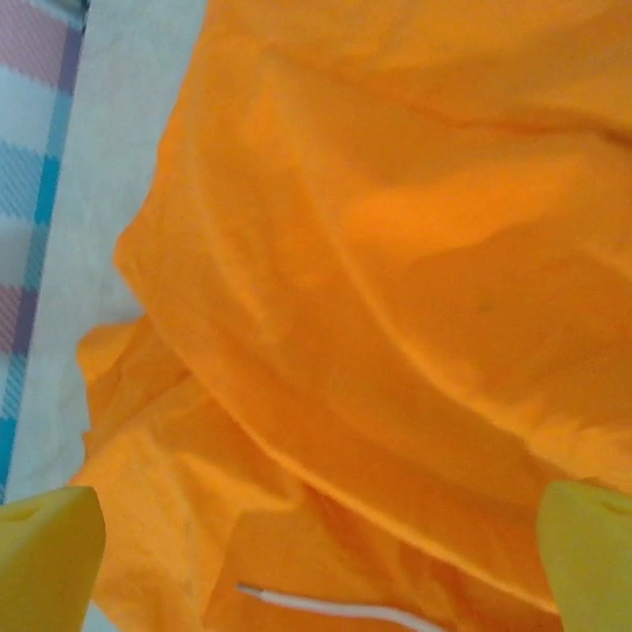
Current distance from fingertips to the white drawstring?
A. 12.9 in
B. 19.7 in
C. 8.4 in
D. 30.3 in
C
